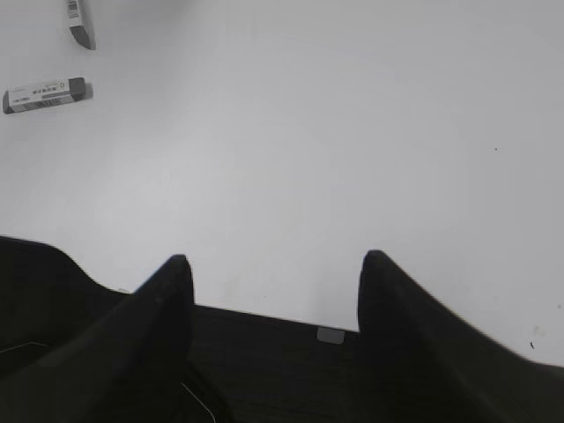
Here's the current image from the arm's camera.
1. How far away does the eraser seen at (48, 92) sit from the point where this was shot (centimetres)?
About 33.2 centimetres from the camera.
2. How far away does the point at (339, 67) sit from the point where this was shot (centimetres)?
About 36.6 centimetres from the camera.
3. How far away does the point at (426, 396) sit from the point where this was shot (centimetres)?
About 7.5 centimetres from the camera.
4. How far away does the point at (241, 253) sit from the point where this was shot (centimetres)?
About 31.1 centimetres from the camera.
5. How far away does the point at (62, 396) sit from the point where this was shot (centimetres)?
About 6.1 centimetres from the camera.
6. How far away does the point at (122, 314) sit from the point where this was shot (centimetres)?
About 8.6 centimetres from the camera.
